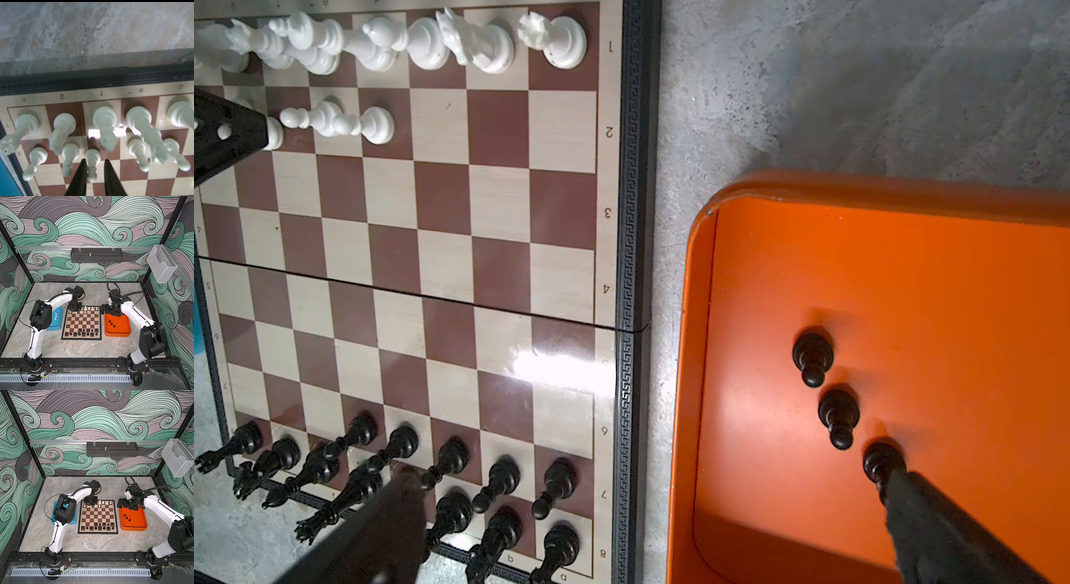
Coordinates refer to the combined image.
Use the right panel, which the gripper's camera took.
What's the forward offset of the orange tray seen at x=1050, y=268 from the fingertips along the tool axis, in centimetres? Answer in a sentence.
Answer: The approach-axis offset between the TCP and the orange tray seen at x=1050, y=268 is 7.6 cm.
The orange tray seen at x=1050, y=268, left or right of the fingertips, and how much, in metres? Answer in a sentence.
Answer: The off-center distance of the orange tray seen at x=1050, y=268 from the gripper centerline is 0.139 m right.
